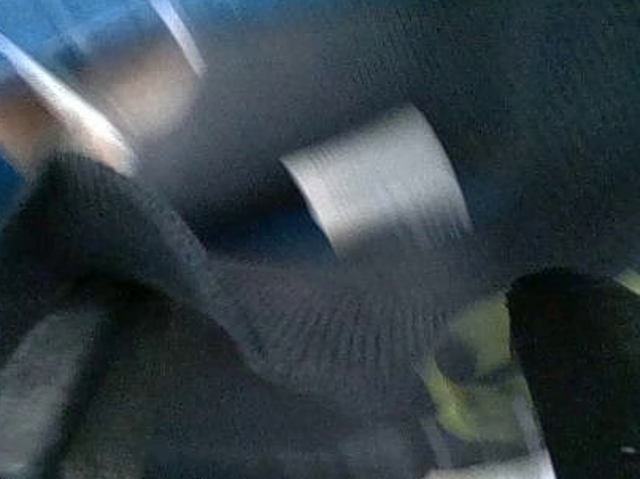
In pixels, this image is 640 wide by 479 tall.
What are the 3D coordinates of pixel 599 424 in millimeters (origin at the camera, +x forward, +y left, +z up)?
(74, -32, -22)

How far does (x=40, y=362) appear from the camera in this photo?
0.06 metres

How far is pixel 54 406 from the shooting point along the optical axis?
59 mm

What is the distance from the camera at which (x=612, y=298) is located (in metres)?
0.08

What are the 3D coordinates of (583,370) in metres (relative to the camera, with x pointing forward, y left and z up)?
(0.079, -0.032, -0.016)

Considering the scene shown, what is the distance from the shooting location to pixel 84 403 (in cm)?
6.2

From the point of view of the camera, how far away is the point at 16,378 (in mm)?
61

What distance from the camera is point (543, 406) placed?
0.296ft

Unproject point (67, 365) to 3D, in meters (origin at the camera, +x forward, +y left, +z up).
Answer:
(0.064, 0.026, -0.013)

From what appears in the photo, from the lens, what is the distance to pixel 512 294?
0.10 meters

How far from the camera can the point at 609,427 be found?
0.07 metres

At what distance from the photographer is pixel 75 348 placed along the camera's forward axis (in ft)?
0.22
